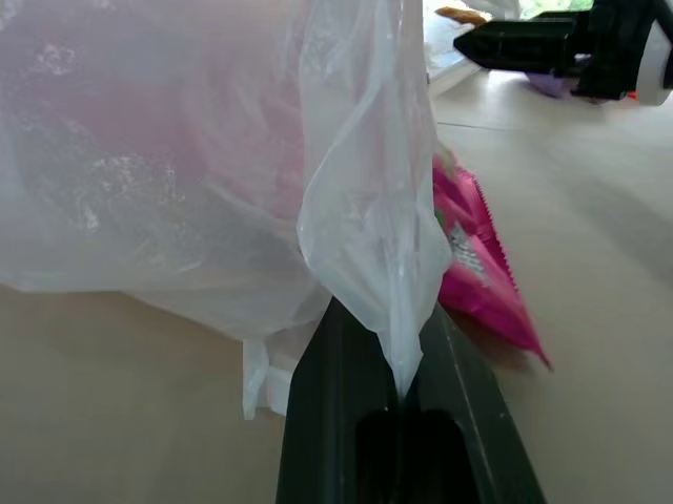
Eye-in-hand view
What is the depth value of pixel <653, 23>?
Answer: It's roughly 22.1 cm from the lens.
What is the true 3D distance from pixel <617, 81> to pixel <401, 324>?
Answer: Best guess: 26.4 cm.
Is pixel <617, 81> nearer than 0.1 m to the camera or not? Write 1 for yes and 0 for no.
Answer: 0
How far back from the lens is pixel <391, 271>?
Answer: Pixel <391, 271> sits about 6.6 cm away.
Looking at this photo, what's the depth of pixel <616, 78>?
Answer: Around 24.3 cm.
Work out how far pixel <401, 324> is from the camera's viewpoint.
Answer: About 6.3 cm.
